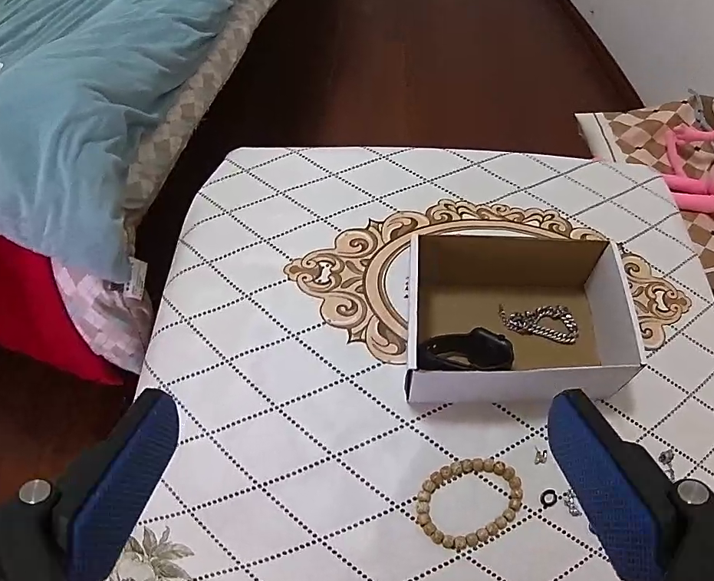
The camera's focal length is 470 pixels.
is the surface at (663, 245) more distant from the lens than the surface at (692, 122) -> no
How far into the scene is the surface at (251, 89), counting from the camera (cm)? -> 139.5 cm
Could you estimate how far the surface at (285, 119) is from the camera (cm)? -> 129.2 cm
What's the z-distance of the surface at (432, 206) from the camera (cm)? -> 48.3 cm
I'm trying to figure out if the surface at (193, 452) or the surface at (179, 90) is closer to the camera. Which? -> the surface at (193, 452)
